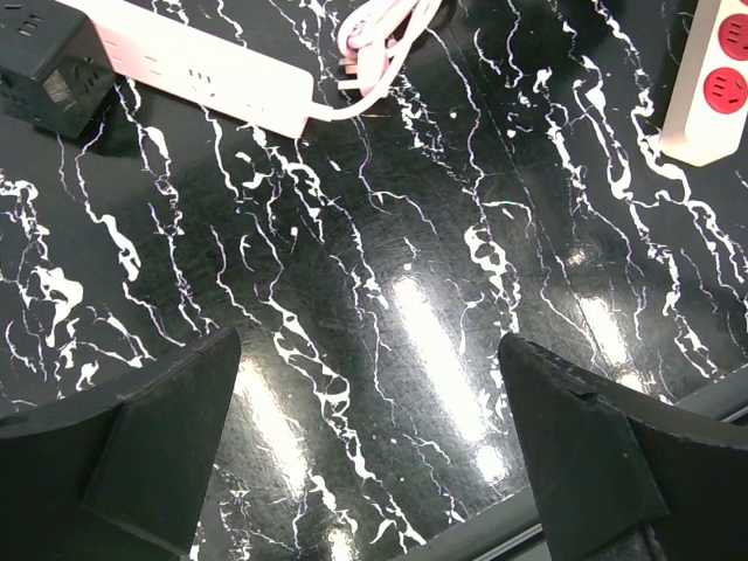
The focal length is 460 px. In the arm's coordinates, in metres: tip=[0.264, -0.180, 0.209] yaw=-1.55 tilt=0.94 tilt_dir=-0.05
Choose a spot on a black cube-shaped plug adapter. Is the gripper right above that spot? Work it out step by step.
Black cube-shaped plug adapter: at (59, 75)
Where the gripper would land: (345, 328)
Offset right in the picture ≈ -0.182 m
Offset up in the picture ≈ 0.156 m
Picture right, in the arm's axes = (cos(yaw), sin(yaw)) = (cos(-1.55), sin(-1.55)) = (0.021, -1.000)
Picture up, in the arm's axes = (-sin(yaw), cos(yaw)) = (1.000, 0.021)
Move = offset right × picture right + offset up × picture up = -0.182 × (0.021, -1.000) + 0.156 × (1.000, 0.021) = (0.152, 0.185) m
New position = tip + move = (0.264, -0.180) + (0.152, 0.185) = (0.416, 0.005) m
Length of the move = √(0.152² + 0.185²) = 0.239 m
Lined up (within 0.02 m)? 0.239 ≥ 0.02, so no
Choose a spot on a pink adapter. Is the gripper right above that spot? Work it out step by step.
Pink adapter: at (208, 70)
Where the gripper would land: (345, 328)
Offset right in the picture ≈ -0.096 m
Offset up in the picture ≈ 0.172 m
Picture right, in the arm's axes = (cos(yaw), sin(yaw)) = (cos(-1.55), sin(-1.55)) = (0.021, -1.000)
Picture up, in the arm's axes = (-sin(yaw), cos(yaw)) = (1.000, 0.021)
Move = offset right × picture right + offset up × picture up = -0.096 × (0.021, -1.000) + 0.172 × (1.000, 0.021) = (0.170, 0.100) m
New position = tip + move = (0.264, -0.180) + (0.170, 0.100) = (0.434, -0.080) m
Length of the move = √(0.170² + 0.100²) = 0.197 m
Lined up (within 0.02 m)? 0.197 ≥ 0.02, so no
